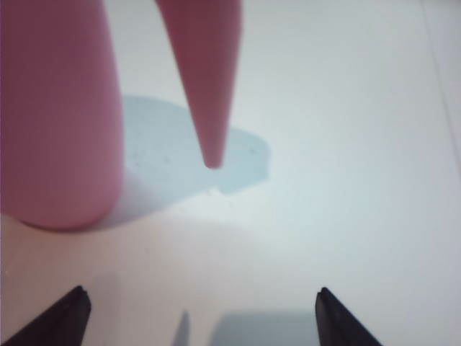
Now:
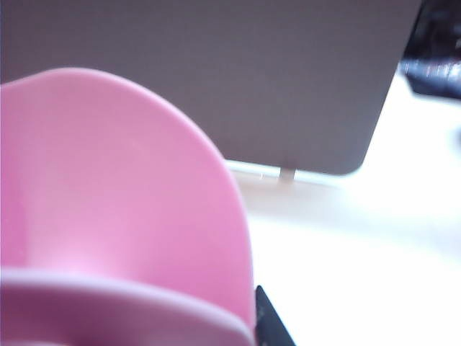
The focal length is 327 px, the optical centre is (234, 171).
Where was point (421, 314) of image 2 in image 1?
[395, 35]
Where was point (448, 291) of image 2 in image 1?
[425, 21]
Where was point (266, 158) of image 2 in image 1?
out of view
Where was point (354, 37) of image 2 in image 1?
out of view
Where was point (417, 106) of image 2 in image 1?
out of view
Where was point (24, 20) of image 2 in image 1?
out of view
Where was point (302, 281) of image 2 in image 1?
[288, 17]
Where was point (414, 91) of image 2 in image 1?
out of view
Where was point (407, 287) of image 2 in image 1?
[386, 19]
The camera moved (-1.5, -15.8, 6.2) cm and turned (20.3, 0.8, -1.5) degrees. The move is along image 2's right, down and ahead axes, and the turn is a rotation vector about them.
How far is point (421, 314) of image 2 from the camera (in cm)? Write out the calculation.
Match in image 1: (395, 35)
Lens distortion: small
Without the rotation = (395, 35) rotated by (-20.3, -0.8, 1.5) degrees = (380, 162)
Disparity in y = 162 - 314 = -152 px
Pixels from centre = 162 - 171 = -9 px
Depth = (focal length · move down - pixels from centre · move ahead) / disparity = (327 · (-15.8) - (-9) · 6.2) / (-152) = (-5166.6 - (-55.8)) / (-152) = -5110.8 / (-152) = 33.6 cm
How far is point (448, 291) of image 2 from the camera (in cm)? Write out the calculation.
Match in image 1: (425, 21)
Lens distortion: small
Without the rotation = (425, 21) rotated by (-20.3, -0.8, 1.5) degrees = (405, 151)
Disparity in y = 151 - 291 = -140 px
Pixels from centre = 151 - 171 = -20 px
Depth = (focal length · move down - pixels from centre · move ahead) / disparity = (327 · (-15.8) - (-20) · 6.2) / (-140) = (-5166.6 - (-124)) / (-140) = -5042.6 / (-140) = 36.0 cm
